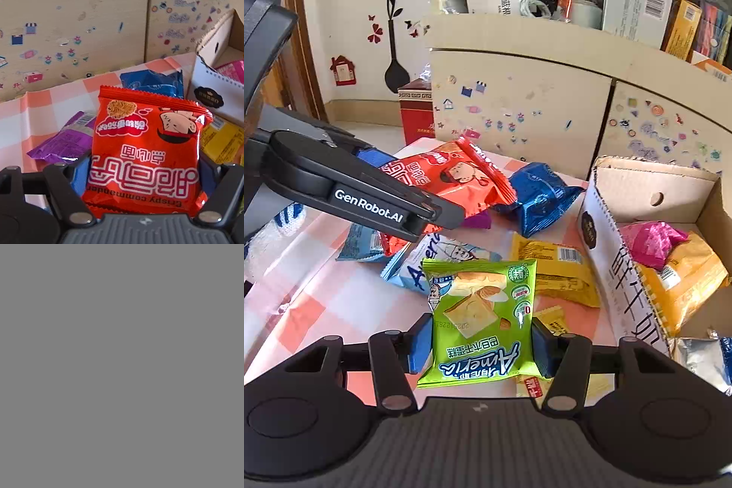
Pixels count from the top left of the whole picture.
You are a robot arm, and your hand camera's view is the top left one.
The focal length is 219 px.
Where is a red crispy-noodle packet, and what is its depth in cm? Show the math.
Location: (148, 148)
Edge pixels: (91, 149), (198, 166)
Apparent size = sqrt((198 - 91)^2 + (166 - 149)^2) = 108 px
True size ≈ 6.3 cm
Depth = focal length * true size / apparent size = 219 * 6.3 / 108 = 12.8 cm
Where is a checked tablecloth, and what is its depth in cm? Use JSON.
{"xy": [10, 122], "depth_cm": 26.3}
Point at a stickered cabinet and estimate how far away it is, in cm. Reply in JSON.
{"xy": [59, 21], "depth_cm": 27.0}
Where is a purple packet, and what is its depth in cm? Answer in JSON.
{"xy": [65, 139], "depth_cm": 21.2}
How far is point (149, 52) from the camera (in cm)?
38.1
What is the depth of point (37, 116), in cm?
27.0
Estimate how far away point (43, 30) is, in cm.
26.7
